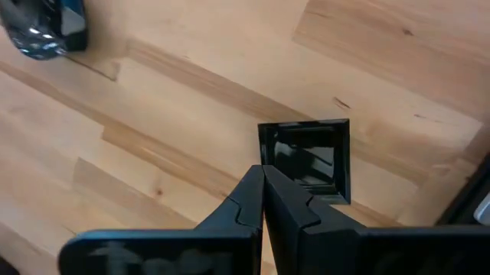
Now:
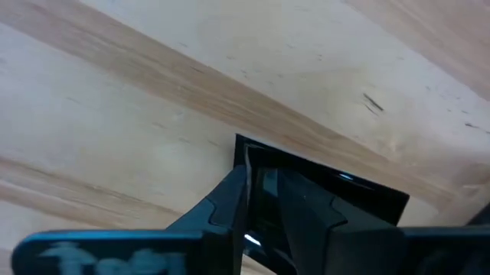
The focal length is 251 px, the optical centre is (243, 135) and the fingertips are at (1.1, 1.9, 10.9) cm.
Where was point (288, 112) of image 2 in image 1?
[288, 110]
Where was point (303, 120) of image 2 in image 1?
[298, 114]
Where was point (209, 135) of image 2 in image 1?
[243, 123]
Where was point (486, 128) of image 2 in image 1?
[433, 118]
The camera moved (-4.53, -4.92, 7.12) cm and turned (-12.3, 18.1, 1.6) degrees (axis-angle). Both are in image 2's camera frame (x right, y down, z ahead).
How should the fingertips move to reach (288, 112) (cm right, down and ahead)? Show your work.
In image 1: (288, 110)
Lens distortion: small
Without the rotation = (288, 110) rotated by (12.3, -18.1, -1.6) degrees = (206, 53)
Parallax in x = 206 − 288 = -82 px
Pixels from centre = 206 − 243 = -37 px
Depth = (focal length × move right − pixels from centre × move ahead) / parallax = (251 × (-4.53) − (-37) × 7.12) / (-82) = (-1137.03 − (-263.44)) / (-82) = -873.59 / (-82) = 10.7 cm
Right of the camera = (x − centre x) × depth / focal length = (288 − 243) × 10.7 / 251 = 1.9 cm
Down from the camera = (y − centre y) × depth / focal length = (112 − 135) × 10.7 / 251 = -1.0 cm
From the fingertips = (right, down, depth) − fingertips = (1.9, -1.0, 10.7) − (1.1, 1.9, 10.9) = (0.8, -2.9, -0.2) cm
Would closing now pinch that exact spot? no
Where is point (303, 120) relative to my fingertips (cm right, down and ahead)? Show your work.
In image 1: (298, 114)
Lens distortion: small
Without the rotation = (298, 114) rotated by (12.3, -18.1, -1.6) degrees = (217, 58)
Parallax in x = 217 − 303 = -86 px
Pixels from centre = 217 − 243 = -26 px
Depth = (focal length × move right − pixels from centre × move ahead) / parallax = (251 × (-4.53) − (-26) × 7.12) / (-86) = (-1137.03 − (-185.12)) / (-86) = -951.91 / (-86) = 11.1 cm
Right of the camera = (x − centre x) × depth / focal length = (303 − 243) × 11.1 / 251 = 2.7 cm
Down from the camera = (y − centre y) × depth / focal length = (120 − 135) × 11.1 / 251 = -0.7 cm
From the fingertips = (right, down, depth) − fingertips = (2.7, -0.7, 11.1) − (1.1, 1.9, 10.9) = (1.6, -2.6, 0.2) cm
Would closing now pinch that exact spot? no
